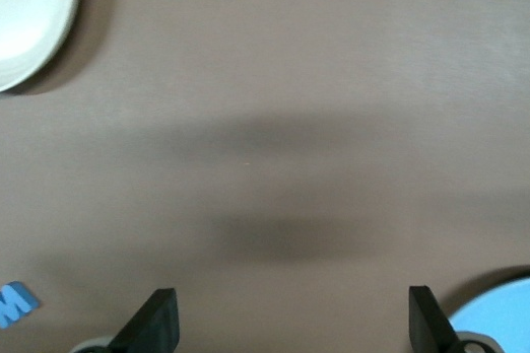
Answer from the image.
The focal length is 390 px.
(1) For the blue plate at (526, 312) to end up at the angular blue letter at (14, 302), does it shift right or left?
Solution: left
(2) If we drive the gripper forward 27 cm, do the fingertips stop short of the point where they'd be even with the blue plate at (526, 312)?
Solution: no
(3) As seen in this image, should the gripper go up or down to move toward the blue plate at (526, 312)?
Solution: down
